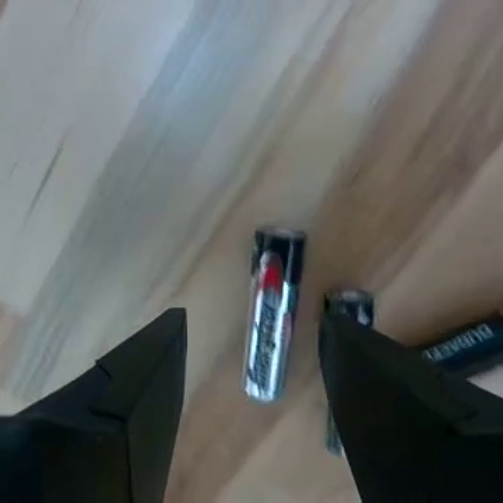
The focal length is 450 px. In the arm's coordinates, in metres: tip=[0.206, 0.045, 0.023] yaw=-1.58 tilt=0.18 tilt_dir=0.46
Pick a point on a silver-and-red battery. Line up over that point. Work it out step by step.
Silver-and-red battery: pixel (273, 329)
Spot straight below the gripper: (255, 311)
Gap right in the picture ≈ 0.005 m
Gap up in the picture ≈ -0.005 m
Picture right, in the arm's axes = (cos(yaw), sin(yaw)) = (cos(-1.58), sin(-1.58)) = (-0.009, -1.000)
Picture up, in the arm's axes = (-sin(yaw), cos(yaw)) = (1.000, -0.009)
Move = gap right · picture right + gap up · picture up = 0.005 · (-0.009, -1.000) + (-0.005) · (1.000, -0.009) = (-0.005, -0.005) m
Target = tip + move = (0.206, 0.045) + (-0.005, -0.005) = (0.201, 0.040) m
Distance to move = √((-0.005)² + (-0.005)²) = 0.007 m
Lined up to begin with (within 0.02 m)? 0.007 < 0.02, so yes
